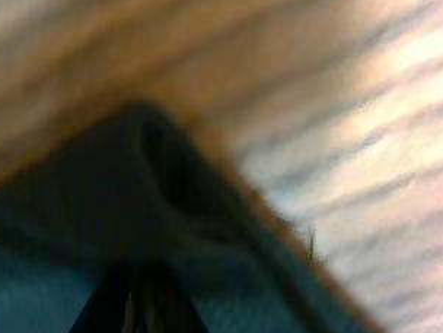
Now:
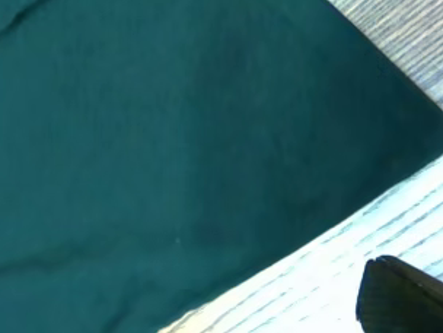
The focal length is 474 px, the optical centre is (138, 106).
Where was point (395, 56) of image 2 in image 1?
out of view
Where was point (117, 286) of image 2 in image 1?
out of view
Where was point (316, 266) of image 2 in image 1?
out of view
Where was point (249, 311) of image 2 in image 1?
out of view
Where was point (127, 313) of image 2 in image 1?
out of view
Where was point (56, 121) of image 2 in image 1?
out of view
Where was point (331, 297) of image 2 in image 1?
out of view
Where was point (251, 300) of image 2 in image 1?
out of view
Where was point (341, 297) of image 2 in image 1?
out of view
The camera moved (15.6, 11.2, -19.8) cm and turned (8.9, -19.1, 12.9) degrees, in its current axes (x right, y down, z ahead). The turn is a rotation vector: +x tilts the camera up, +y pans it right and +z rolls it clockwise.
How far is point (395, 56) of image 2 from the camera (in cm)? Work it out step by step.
In image 1: out of view, so can't triangulate
Depth by eye: about 22.1 cm
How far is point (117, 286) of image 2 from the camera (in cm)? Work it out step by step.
In image 1: out of view, so can't triangulate
Depth by eye: about 30.0 cm
